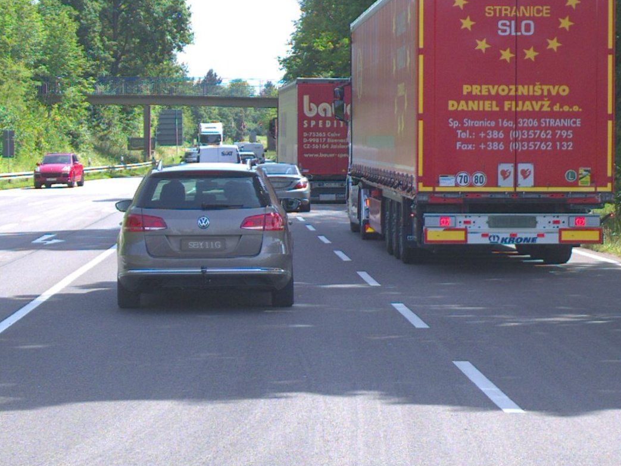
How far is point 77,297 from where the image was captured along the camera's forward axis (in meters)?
22.2

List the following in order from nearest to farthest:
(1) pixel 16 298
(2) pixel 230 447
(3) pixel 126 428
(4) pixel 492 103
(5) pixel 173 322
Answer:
(2) pixel 230 447, (3) pixel 126 428, (5) pixel 173 322, (1) pixel 16 298, (4) pixel 492 103

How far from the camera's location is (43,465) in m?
10.0

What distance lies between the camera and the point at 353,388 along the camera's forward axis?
13420 mm

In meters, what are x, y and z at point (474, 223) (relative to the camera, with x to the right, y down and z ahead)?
(2.06, -0.12, 25.79)

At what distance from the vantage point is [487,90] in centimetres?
2569

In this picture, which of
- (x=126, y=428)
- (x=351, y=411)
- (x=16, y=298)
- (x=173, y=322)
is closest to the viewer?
(x=126, y=428)

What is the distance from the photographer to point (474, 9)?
2563 cm

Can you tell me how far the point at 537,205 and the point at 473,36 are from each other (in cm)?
444

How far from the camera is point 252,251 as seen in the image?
62.8ft

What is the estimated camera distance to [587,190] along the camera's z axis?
25781 mm

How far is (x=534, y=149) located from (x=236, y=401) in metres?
13.5

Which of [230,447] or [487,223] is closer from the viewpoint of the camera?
[230,447]

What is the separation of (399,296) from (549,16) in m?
5.27

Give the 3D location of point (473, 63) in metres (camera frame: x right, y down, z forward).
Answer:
(2.05, -2.11, 25.67)

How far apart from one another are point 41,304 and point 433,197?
6.89 metres

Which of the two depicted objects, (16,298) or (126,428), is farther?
(16,298)

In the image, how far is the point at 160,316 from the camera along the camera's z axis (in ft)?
63.7

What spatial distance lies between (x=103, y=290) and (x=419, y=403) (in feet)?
36.0

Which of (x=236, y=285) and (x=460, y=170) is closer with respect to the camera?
(x=236, y=285)

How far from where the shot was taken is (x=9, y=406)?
41.0 feet

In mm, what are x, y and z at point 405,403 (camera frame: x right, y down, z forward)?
(585, 1048, 12686)

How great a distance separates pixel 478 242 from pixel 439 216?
0.62m
